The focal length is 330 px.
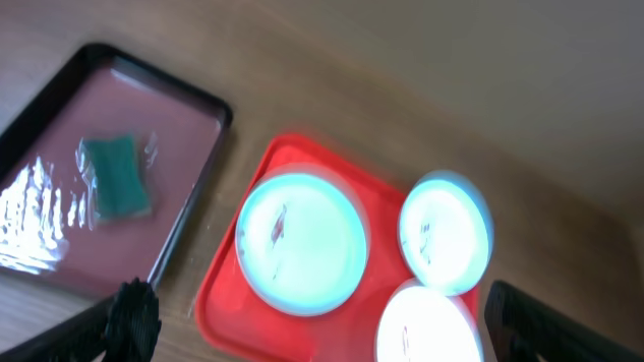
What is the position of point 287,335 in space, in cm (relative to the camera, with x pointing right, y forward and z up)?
(-4.1, 39.1, -18.3)

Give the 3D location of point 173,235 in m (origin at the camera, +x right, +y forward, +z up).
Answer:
(-0.168, 0.372, -0.062)

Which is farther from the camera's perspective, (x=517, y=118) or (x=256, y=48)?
(x=517, y=118)

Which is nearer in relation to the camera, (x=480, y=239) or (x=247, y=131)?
(x=247, y=131)

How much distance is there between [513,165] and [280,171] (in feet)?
1.75

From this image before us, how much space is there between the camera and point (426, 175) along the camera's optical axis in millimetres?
583

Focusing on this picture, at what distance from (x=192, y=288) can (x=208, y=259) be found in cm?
3.4

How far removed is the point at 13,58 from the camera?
364mm

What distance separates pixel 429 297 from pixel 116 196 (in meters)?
0.43

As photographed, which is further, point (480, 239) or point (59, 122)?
point (480, 239)

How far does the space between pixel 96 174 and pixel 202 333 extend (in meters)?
0.20

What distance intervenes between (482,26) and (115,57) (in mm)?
547

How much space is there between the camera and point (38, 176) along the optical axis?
335 mm

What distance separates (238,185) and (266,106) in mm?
133

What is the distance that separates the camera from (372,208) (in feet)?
1.66

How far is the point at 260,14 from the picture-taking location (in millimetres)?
542

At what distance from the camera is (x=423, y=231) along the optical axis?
52.0cm

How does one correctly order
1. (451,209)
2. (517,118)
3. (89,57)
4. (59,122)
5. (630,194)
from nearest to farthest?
(59,122) → (89,57) → (451,209) → (517,118) → (630,194)

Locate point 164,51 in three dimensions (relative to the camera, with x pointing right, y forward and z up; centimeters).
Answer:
(-21.4, 44.5, 17.6)

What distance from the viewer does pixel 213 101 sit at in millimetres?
445

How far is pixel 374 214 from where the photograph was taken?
504 millimetres

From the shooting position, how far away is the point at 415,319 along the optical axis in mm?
465

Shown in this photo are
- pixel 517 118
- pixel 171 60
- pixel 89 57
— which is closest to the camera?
pixel 89 57
